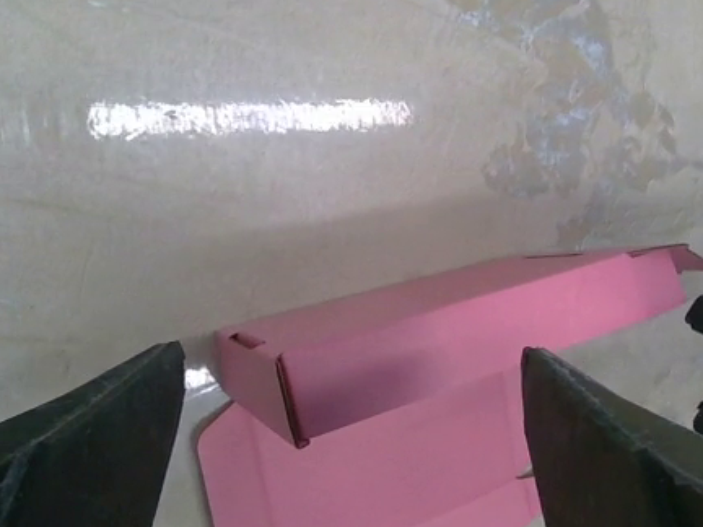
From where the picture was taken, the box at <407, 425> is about 10.6 inches away.
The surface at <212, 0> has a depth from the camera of 8.9 inches.
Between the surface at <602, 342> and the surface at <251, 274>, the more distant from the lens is the surface at <602, 342>.
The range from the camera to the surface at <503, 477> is 11.5 inches.
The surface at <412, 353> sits 6.9 inches from the camera.
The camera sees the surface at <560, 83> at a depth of 11.5 inches.
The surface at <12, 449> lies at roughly 3.4 inches from the camera.
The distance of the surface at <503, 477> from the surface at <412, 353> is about 5.9 inches.
